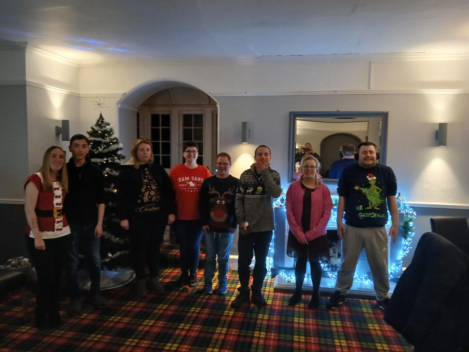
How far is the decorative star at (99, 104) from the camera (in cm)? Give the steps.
Edge pixels: (93, 109), (105, 104)
Physical span ≈ 14.8 cm
Span in the image = √((105 - 93)² + (109 - 104)²) = 13 px
Focal length ≈ 350 px
Depth = focal length × physical span / span in the image = 350 × 14.8 / 13 = 398.5 cm
